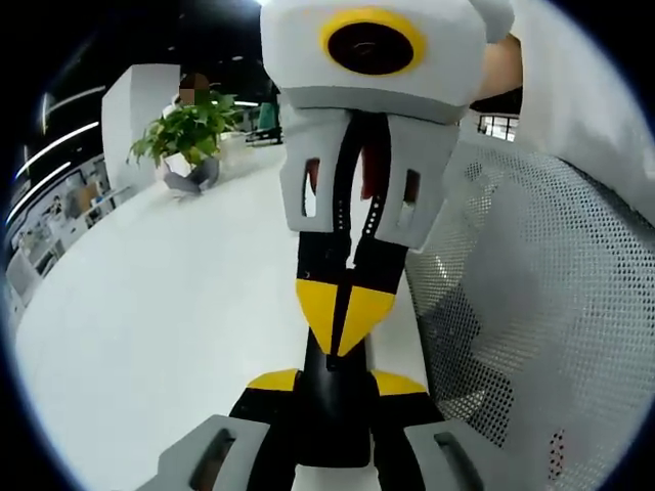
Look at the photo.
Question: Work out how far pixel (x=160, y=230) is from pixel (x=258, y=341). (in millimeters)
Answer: 332 millimetres

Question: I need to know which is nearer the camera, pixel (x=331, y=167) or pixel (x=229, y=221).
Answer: Pixel (x=331, y=167)

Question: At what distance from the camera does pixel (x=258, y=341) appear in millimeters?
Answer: 141 millimetres

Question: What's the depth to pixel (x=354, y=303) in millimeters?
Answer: 106 millimetres

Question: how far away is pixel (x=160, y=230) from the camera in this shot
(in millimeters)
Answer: 295 millimetres

